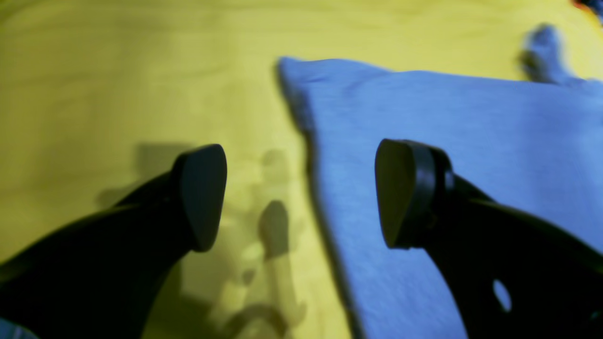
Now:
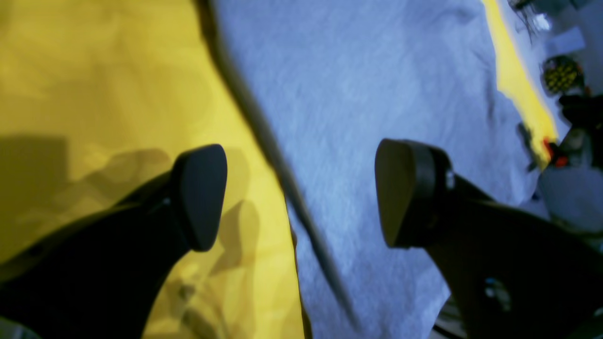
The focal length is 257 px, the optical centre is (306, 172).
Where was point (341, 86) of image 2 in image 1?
hidden
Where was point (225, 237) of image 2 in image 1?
out of view
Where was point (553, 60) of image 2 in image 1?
out of view
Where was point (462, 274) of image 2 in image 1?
on the gripper
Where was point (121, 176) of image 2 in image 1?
[220, 300]
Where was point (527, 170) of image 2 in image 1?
out of view
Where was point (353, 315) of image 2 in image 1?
out of view
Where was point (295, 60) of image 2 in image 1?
hidden
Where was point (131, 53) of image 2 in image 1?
[245, 189]
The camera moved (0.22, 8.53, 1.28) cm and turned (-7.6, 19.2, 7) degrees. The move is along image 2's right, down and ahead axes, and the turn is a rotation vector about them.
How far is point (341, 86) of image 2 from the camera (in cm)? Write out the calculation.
Same point in image 1: hidden, so can't triangulate
Depth by eye ≈ 29.6 cm
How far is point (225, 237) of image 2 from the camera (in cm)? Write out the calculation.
Same point in image 1: out of view, so can't triangulate
Depth by eye ≈ 20.1 cm
